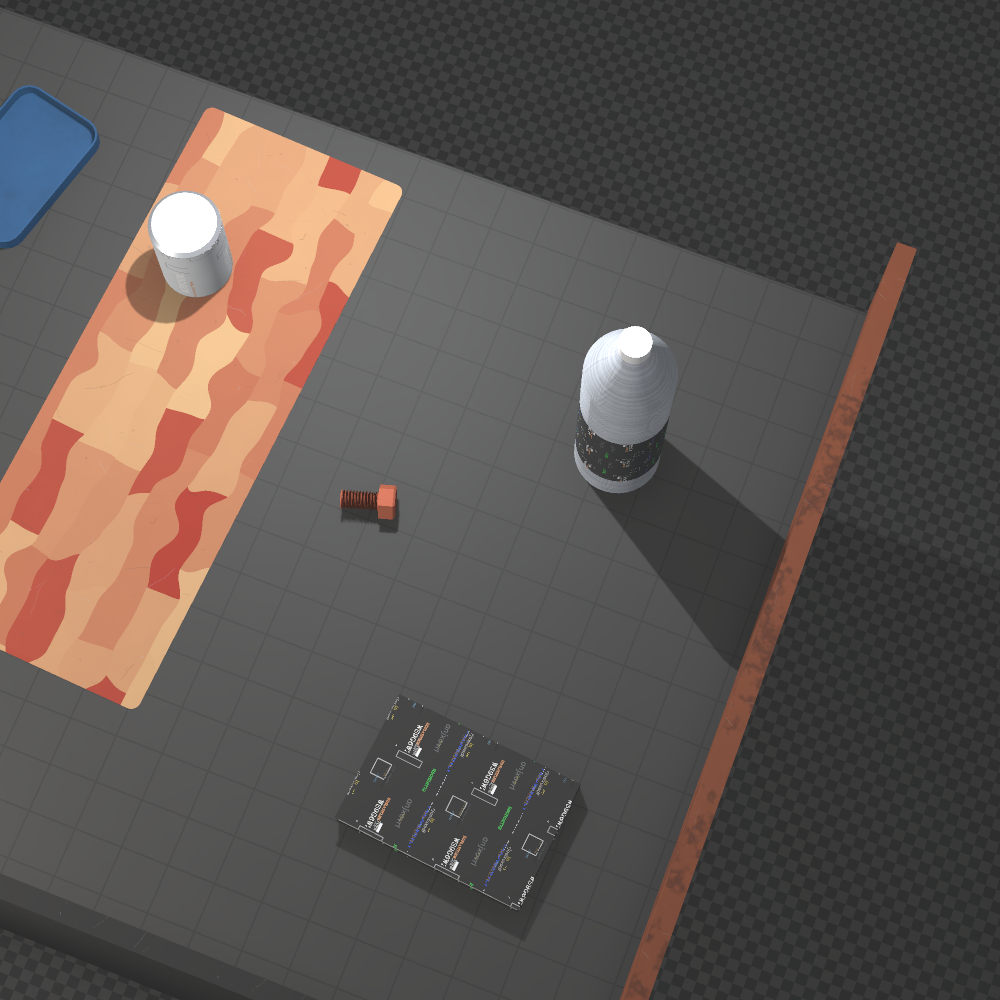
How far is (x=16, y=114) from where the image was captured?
2.370 metres

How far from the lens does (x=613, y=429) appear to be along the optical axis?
2066 millimetres

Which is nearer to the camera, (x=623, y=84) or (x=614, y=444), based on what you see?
(x=614, y=444)

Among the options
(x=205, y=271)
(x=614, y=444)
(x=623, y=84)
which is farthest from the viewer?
(x=623, y=84)

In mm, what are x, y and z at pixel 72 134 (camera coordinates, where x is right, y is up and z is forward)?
(-456, 390, 2363)

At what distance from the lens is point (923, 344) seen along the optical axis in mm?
3214

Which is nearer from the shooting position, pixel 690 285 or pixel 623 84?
pixel 690 285

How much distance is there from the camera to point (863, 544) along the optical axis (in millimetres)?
3125

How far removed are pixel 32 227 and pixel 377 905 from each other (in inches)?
31.50

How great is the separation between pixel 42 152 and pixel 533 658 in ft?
2.485

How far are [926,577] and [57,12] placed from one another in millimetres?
1553

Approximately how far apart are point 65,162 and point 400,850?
819 mm

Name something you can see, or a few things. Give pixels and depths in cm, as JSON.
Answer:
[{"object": "bolt", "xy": [372, 501], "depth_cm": 222.4}, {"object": "can", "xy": [190, 243], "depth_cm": 221.0}]

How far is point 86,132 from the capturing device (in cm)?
236.4

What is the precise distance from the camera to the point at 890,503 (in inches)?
123.73

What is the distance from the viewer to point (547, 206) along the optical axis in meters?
2.343

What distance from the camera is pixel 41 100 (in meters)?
2.375

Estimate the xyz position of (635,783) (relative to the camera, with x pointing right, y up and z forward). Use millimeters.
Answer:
(132, -277, 2162)
